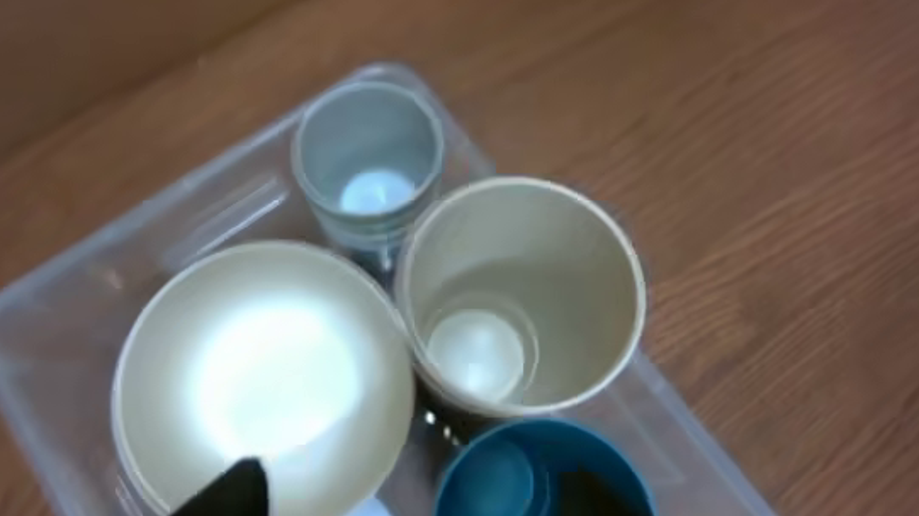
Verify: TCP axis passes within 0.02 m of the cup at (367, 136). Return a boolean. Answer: False
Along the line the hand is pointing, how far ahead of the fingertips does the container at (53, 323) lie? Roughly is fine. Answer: 20 cm
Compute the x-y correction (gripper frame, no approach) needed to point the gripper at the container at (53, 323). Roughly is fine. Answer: 21 cm to the left / 8 cm down
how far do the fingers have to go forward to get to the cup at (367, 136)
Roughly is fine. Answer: 25 cm
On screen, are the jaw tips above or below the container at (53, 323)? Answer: Below
